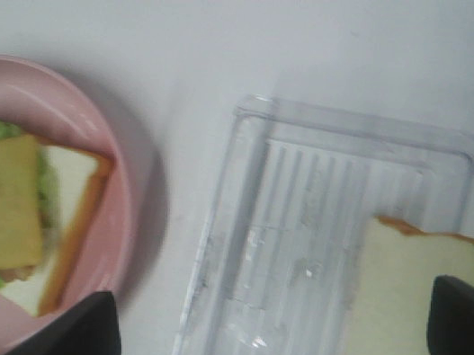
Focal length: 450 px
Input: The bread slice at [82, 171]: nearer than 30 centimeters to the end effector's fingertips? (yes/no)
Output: yes
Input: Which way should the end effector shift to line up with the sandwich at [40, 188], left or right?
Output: left
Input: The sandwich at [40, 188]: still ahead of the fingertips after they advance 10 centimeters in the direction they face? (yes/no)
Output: yes
